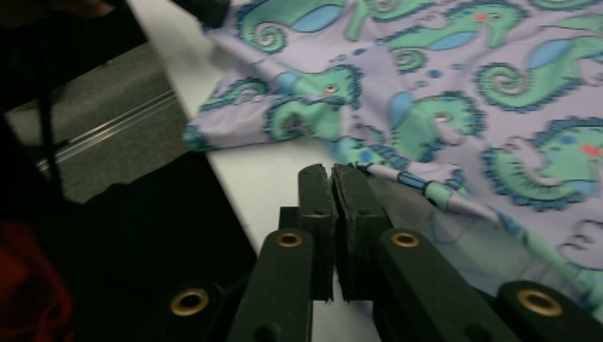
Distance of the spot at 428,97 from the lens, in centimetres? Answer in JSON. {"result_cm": 19.7}
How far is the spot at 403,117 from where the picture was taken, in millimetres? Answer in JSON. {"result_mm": 184}
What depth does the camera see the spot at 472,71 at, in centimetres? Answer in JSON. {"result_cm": 20.3}
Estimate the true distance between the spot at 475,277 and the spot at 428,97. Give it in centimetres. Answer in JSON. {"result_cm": 11.6}
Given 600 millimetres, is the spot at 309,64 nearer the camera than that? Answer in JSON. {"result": true}
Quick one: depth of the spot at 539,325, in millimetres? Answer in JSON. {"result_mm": 51}
